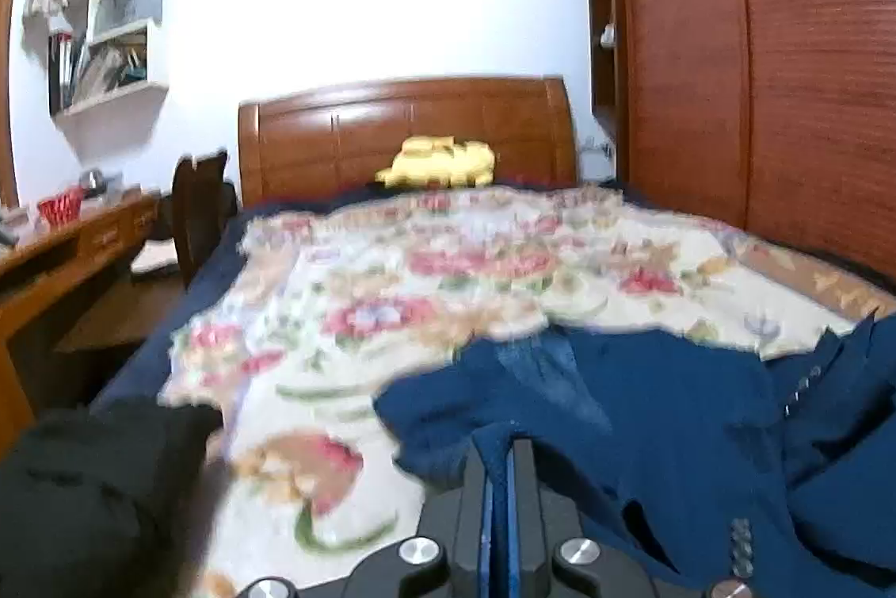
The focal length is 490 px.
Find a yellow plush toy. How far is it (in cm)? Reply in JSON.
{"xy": [438, 161], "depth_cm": 179.5}
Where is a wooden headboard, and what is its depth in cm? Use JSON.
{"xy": [404, 127], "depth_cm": 190.7}
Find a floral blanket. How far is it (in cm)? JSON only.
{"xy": [429, 293], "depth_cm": 96.8}
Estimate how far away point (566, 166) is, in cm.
216.1
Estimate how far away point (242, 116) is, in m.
1.71
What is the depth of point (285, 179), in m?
1.80
